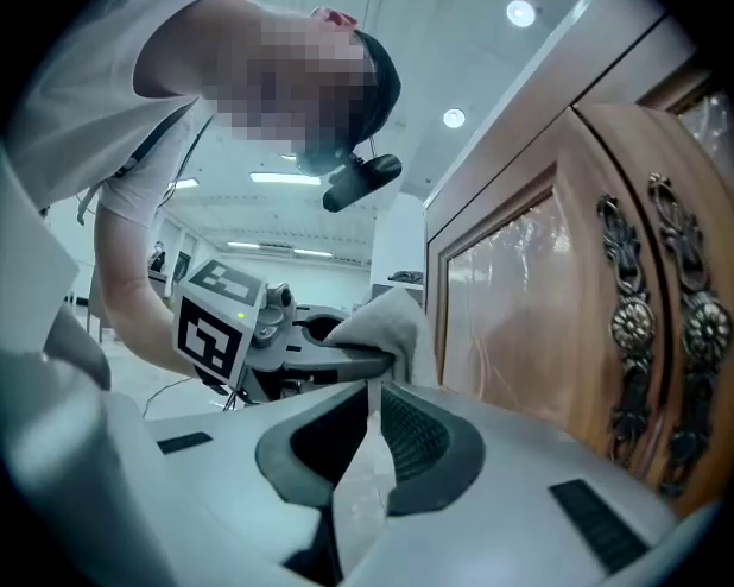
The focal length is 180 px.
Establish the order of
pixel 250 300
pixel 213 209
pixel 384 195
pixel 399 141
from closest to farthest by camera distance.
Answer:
pixel 250 300 < pixel 399 141 < pixel 384 195 < pixel 213 209

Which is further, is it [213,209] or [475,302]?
[213,209]

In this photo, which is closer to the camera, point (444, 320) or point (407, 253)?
point (444, 320)

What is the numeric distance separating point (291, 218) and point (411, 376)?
500.4 centimetres

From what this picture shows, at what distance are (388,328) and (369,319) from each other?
1.9 centimetres

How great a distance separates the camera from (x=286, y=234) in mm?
5157

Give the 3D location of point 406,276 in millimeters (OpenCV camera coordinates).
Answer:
(594, -257, 2614)

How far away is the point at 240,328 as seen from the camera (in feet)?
0.335

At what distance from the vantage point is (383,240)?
3.417m

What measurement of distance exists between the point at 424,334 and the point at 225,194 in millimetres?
5102

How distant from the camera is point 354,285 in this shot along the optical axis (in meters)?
5.896

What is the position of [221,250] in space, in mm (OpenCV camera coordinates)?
(-5637, -1637, 5738)

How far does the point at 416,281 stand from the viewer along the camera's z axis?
2.543m

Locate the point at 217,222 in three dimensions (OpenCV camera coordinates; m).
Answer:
(-4.559, -2.116, 4.332)

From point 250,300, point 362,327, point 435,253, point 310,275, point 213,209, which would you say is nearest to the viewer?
point 250,300

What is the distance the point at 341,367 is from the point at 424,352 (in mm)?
73

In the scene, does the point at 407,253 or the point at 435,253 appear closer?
the point at 435,253

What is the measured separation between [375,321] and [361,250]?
562.2 centimetres

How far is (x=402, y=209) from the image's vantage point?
3.913 m

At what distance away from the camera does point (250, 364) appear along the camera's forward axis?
114mm

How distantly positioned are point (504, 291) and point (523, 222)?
0.212 feet

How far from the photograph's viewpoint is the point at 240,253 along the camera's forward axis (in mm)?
5937

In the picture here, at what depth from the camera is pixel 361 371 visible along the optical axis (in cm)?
15.7
